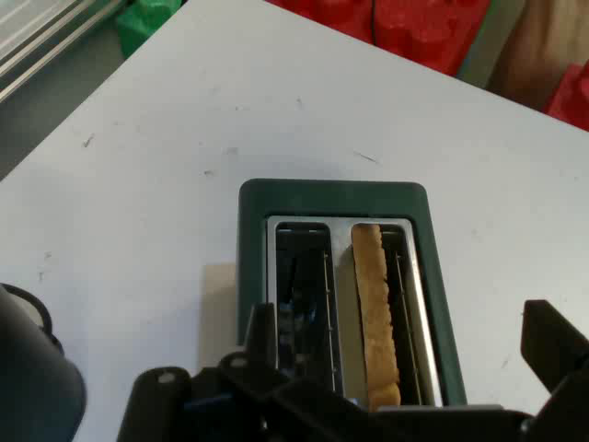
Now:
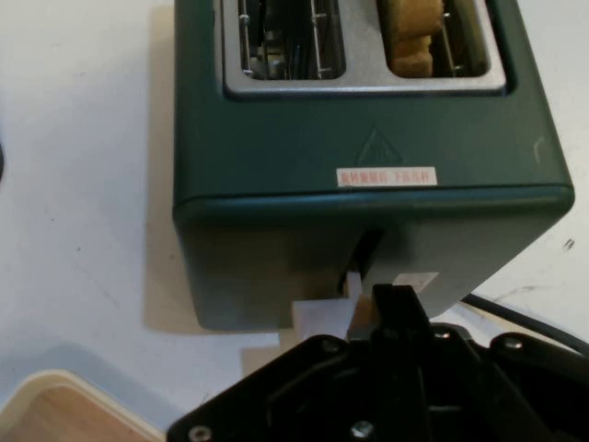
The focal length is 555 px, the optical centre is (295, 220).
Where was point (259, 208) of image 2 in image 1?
out of view
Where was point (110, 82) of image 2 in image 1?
[170, 330]
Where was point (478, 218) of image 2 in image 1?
out of view
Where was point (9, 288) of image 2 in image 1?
out of view
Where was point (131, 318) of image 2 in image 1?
out of view
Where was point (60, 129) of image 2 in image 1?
[130, 371]
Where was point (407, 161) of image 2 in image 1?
out of view
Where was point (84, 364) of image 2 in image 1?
out of view
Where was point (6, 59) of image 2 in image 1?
[93, 309]
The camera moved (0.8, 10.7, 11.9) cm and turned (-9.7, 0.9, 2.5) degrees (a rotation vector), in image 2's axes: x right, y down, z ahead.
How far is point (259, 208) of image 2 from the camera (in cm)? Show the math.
Match in image 1: out of view, so can't triangulate
Estimated depth: about 16.4 cm
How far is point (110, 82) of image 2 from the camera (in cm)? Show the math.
Match in image 1: (170, 330)
Lens distortion: small
With the camera's turn undone = (170, 330) rotated by (9.7, -0.9, -2.5) degrees = (166, 240)
Disparity in y = 240 - 82 = 158 px
Pixels from centre = 240 - 220 = 20 px
Depth = (focal length * move down - pixels from centre * move ahead) / disparity = (555 * 10.7 - 20 * 11.9) / 158 = (5938.5 - 238) / 158 = 5700.5 / 158 = 36.1 cm
